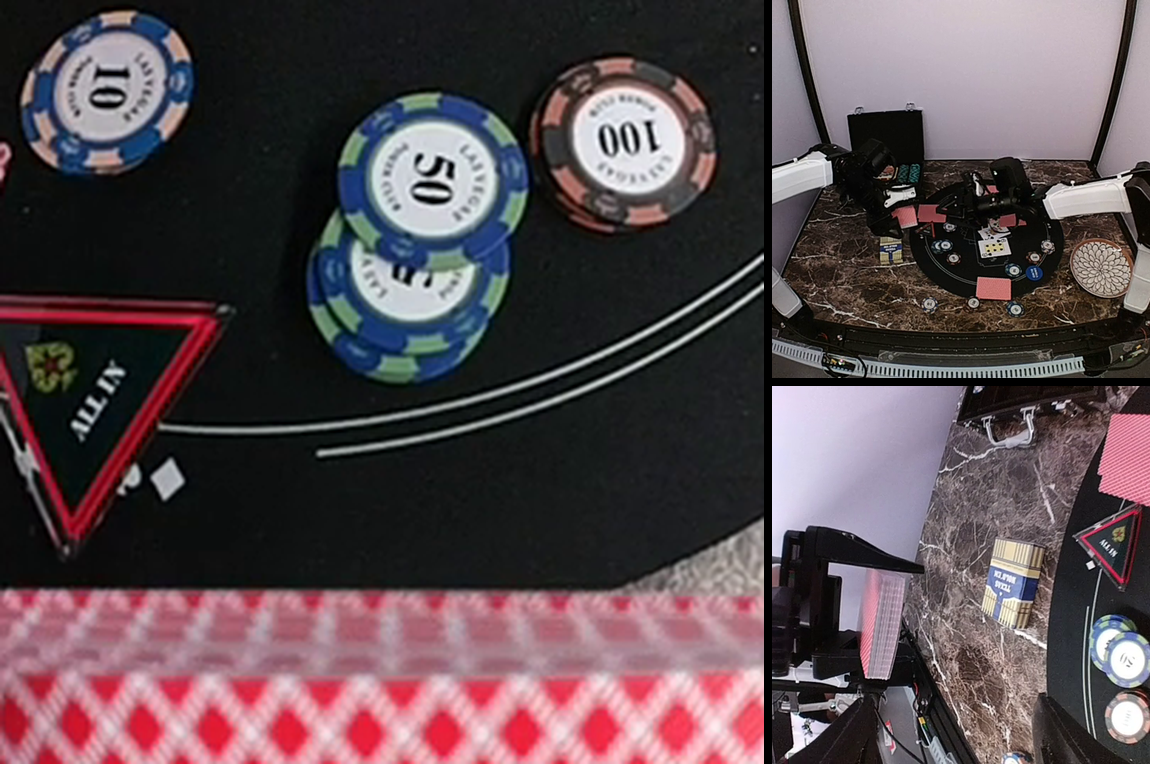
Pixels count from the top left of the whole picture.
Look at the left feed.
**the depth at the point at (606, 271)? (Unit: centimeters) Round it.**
The depth is 22 centimeters.

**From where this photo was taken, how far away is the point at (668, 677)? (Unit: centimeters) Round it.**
Estimated at 4 centimeters.

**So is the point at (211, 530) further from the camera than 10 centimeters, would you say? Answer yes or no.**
yes

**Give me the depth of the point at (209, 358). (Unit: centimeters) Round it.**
I'd estimate 22 centimeters.

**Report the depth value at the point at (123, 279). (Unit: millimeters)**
Roughly 224 millimeters.

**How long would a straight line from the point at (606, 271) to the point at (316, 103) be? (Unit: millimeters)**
Roughly 78 millimeters.

